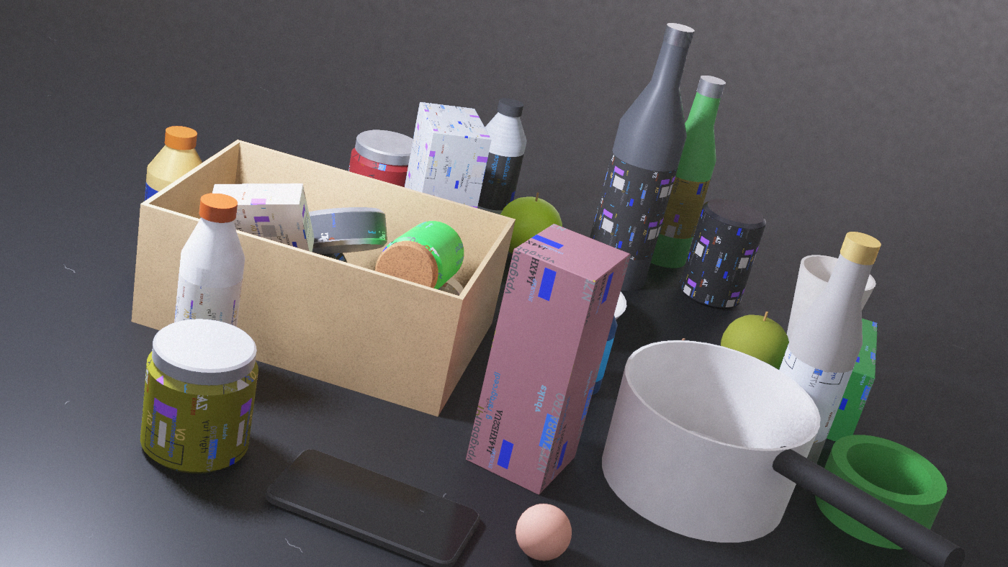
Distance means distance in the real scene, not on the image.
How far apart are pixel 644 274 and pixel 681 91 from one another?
2.862 feet

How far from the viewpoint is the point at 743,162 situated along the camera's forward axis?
191.3 cm

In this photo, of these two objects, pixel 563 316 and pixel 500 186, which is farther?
pixel 500 186

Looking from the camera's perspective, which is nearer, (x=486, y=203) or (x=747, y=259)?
(x=747, y=259)

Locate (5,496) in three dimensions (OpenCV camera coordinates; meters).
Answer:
(-0.361, 0.154, 0.883)

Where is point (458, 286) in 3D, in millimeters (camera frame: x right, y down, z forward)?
(-46, 3, 1219)

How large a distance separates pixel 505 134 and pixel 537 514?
64.3 cm

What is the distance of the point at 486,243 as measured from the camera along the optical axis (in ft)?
4.04

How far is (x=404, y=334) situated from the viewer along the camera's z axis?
1.07m

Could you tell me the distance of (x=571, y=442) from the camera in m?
1.05

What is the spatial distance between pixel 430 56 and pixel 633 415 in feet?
3.95

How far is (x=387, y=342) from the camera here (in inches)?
42.25

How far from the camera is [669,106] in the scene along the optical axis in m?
1.32

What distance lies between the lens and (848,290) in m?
1.05

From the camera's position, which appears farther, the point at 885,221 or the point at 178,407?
the point at 885,221

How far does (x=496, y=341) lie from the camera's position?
0.99 meters

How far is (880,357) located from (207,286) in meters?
0.77
